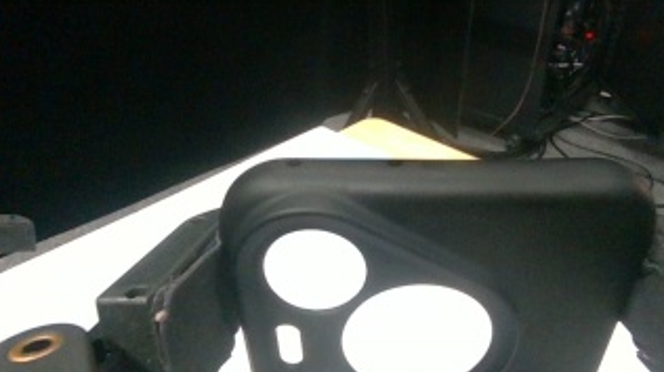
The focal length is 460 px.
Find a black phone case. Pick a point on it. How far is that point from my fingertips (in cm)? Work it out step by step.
Where the fingertips would meet: pixel (417, 233), depth ≈ 11.2 cm
Black phone case: pixel (526, 234), depth ≈ 7.7 cm
Ahead = object depth - fingertip depth = 7.7 - 11.2 = -3.5 cm
Right of the fingertips ≈ 1.6 cm
Down from the fingertips ≈ -0.2 cm
Straight-line distance = √(ahead² + right² + down²) = √((-3.5)² + 1.6² + (-0.2)²) = 3.9 cm
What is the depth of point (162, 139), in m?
1.24
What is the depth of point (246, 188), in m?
0.08
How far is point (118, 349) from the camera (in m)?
0.07
